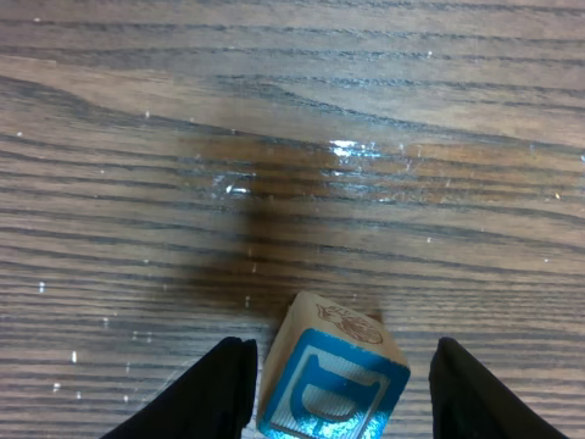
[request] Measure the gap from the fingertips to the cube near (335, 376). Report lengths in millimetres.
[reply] That's about 9 millimetres.
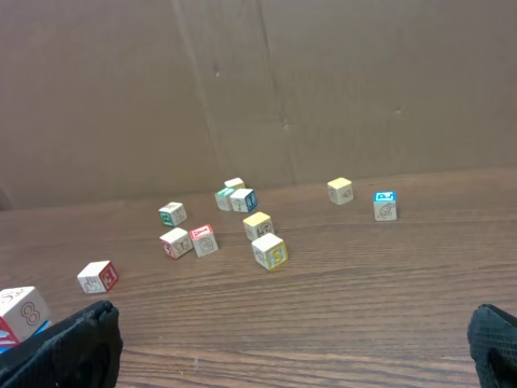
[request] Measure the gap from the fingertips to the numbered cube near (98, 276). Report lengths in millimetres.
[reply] That's about 439 millimetres.
